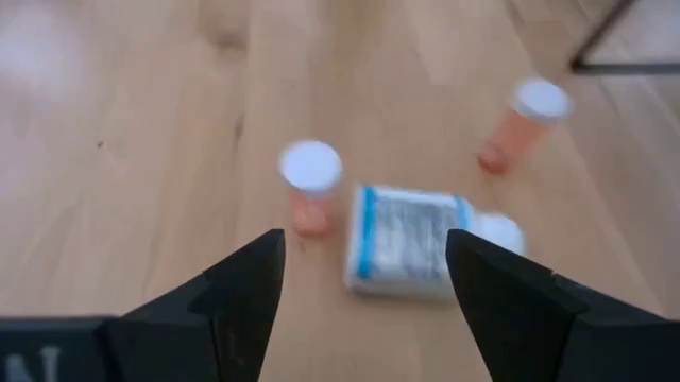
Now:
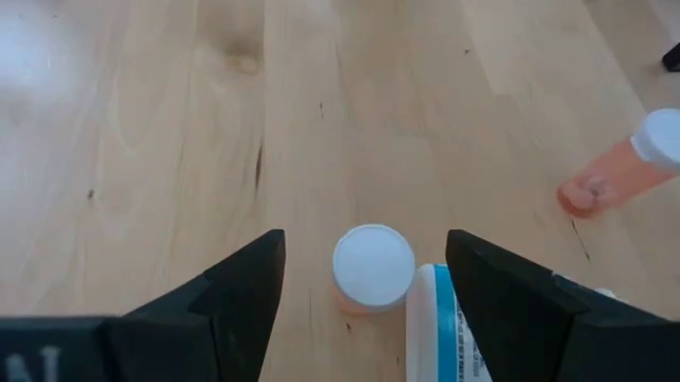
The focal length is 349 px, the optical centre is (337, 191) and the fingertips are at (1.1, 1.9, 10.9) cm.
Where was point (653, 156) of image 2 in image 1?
[528, 113]
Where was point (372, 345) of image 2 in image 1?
[319, 265]
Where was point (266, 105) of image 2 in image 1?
[248, 85]
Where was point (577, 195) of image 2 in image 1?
[489, 155]
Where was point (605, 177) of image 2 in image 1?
[505, 137]
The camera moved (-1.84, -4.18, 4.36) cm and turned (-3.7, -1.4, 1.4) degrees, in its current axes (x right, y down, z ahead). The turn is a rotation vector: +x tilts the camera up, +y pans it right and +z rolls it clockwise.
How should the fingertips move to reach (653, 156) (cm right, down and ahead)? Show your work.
Same point in image 1: (528, 113)
Lens distortion: small
With the camera's turn undone = (528, 113) rotated by (3.7, 1.4, -1.4) degrees = (540, 83)
Parallax in x = 540 - 653 = -113 px
Pixels from centre = 540 - 337 = 203 px
Depth = (focal length * move right - pixels from centre * move ahead) / parallax = (349 * (-1.84) - 203 * 4.36) / (-113) = (-642.16 - 885.08) / (-113) = -1527.24 / (-113) = 13.5 cm
Right of the camera ≈ 12.4 cm
Down from the camera ≈ -1.4 cm
Offset = (right, down, depth) - fingertips = (12.4, -1.4, 13.5) - (1.1, 1.9, 10.9) = (11.3, -3.3, 2.6) cm
Is that point where the fingertips would close? no
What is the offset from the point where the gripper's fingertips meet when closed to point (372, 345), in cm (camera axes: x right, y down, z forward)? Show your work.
Same point in image 1: (319, 265)
Lens distortion: small
With the camera's turn undone = (319, 265) rotated by (3.7, 1.4, -1.4) degrees = (329, 242)
Parallax in y = 242 - 345 = -103 px
Pixels from centre = 242 - 191 = 51 px
Depth = (focal length * move down - pixels from centre * move ahead) / parallax = (349 * (-4.18) - 51 * 4.36) / (-103) = (-1458.82 - 222.36) / (-103) = -1681.18 / (-103) = 16.3 cm
Right of the camera = (x - centre x) * depth / focal length = (372 - 337) * 16.3 / 349 = 1.6 cm
Down from the camera = (y - centre y) * depth / focal length = (345 - 191) * 16.3 / 349 = 7.2 cm
Offset = (right, down, depth) - fingertips = (1.6, 7.2, 16.3) - (1.1, 1.9, 10.9) = (0.5, 5.3, 5.4) cm
Is that point where the fingertips would close? no
